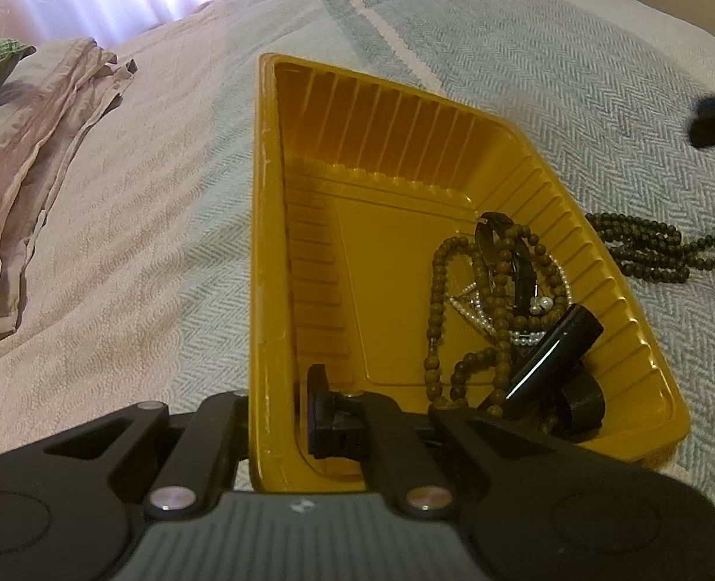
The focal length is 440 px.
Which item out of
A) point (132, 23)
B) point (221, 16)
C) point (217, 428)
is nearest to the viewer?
point (217, 428)

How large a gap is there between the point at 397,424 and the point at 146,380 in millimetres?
234

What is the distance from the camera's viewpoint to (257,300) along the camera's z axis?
135 millimetres

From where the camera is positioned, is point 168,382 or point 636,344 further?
point 168,382

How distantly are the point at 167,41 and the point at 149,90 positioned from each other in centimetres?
31.1

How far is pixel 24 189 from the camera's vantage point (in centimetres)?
44.2

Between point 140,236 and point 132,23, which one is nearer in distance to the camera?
point 140,236

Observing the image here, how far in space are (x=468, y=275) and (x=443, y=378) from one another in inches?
3.12

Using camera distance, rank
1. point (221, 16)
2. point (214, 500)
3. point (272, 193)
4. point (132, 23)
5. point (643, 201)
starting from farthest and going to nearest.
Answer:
point (132, 23) → point (221, 16) → point (643, 201) → point (272, 193) → point (214, 500)

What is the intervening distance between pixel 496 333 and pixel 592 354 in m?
0.06

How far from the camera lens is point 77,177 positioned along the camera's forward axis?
0.50 metres

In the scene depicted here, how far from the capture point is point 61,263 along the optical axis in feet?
1.23

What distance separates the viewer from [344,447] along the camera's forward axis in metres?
0.11

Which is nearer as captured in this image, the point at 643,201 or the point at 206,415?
the point at 206,415

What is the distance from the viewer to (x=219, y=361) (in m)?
0.27

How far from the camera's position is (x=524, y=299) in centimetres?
24.0

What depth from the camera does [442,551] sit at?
0.166 feet

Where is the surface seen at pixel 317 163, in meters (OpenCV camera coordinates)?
(-0.027, -0.086, 0.285)

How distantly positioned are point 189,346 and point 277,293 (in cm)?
16.9

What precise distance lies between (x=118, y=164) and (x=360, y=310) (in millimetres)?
444

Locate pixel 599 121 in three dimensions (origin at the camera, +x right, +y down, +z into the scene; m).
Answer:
(0.249, -0.164, 0.364)

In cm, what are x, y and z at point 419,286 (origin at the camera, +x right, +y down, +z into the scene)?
(3.6, -0.2, 24.8)

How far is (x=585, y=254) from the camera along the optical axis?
238 millimetres
